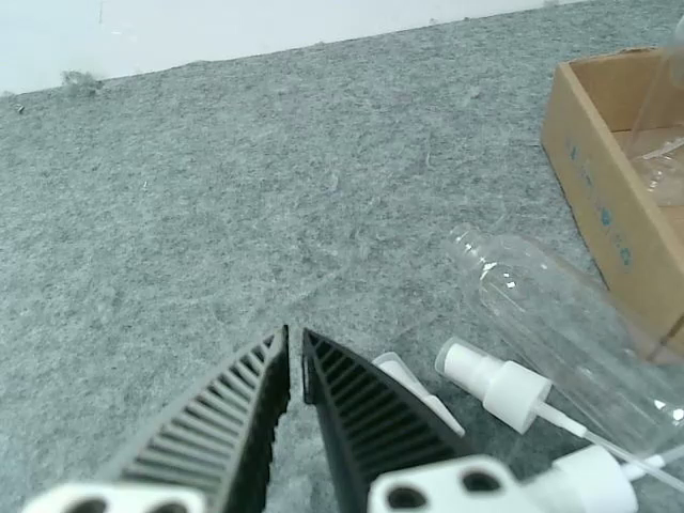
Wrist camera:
farther from camera (the spot at (x=602, y=149) vs the spot at (x=482, y=146)) ... the spot at (x=482, y=146)
the bottle located at (x=556, y=322) distance to camera ... 196mm
the bottle located at (x=556, y=322) to the spot at (x=442, y=19) dist ... 266mm
